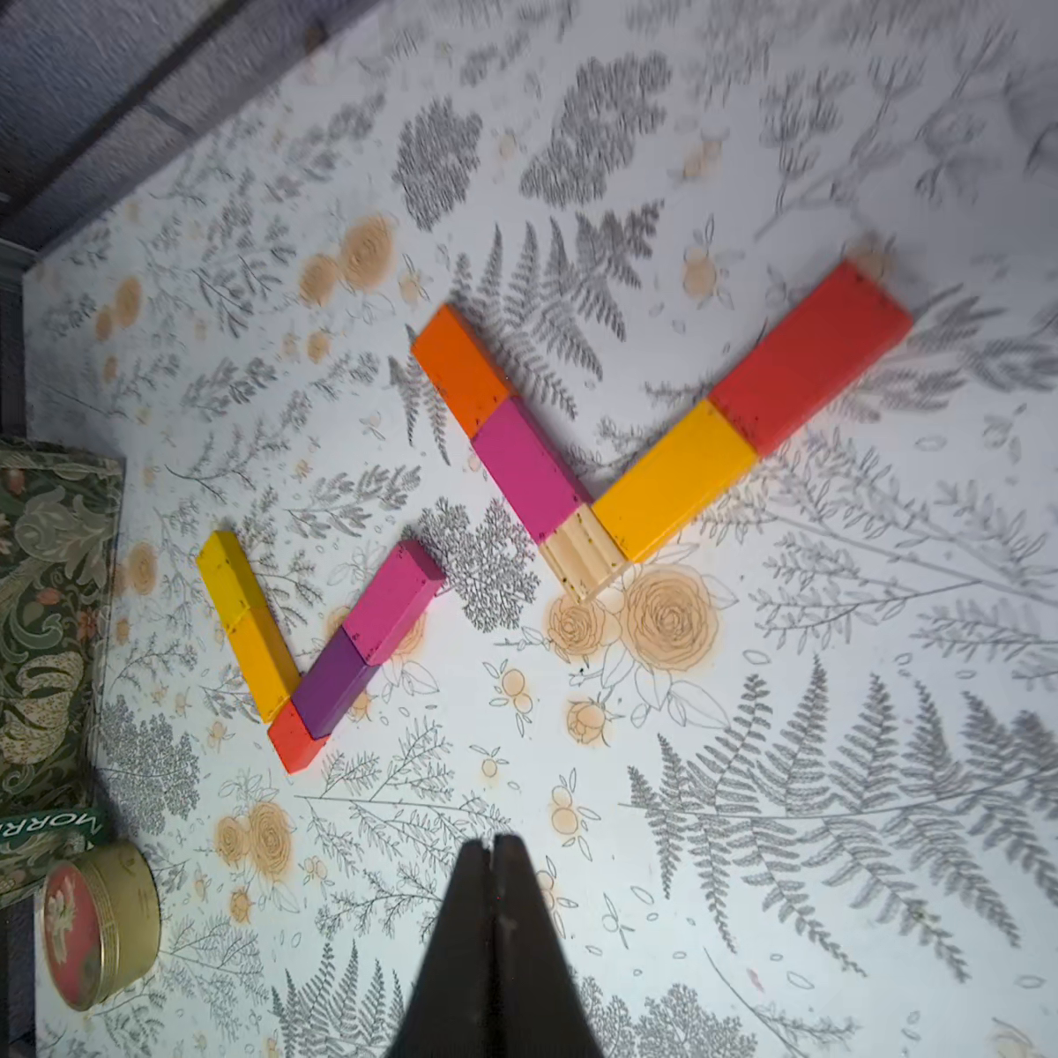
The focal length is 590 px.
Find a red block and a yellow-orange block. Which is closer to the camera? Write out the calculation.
Red block: at (825, 343), depth ≈ 20.7 cm
Yellow-orange block: at (702, 457), depth ≈ 22.8 cm
Compare the depths: 20.7 < 22.8
Closer to the camera: red block
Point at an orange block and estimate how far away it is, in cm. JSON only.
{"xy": [473, 387], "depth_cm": 28.4}
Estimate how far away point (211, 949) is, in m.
0.41
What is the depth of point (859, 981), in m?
0.21
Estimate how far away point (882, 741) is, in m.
0.21
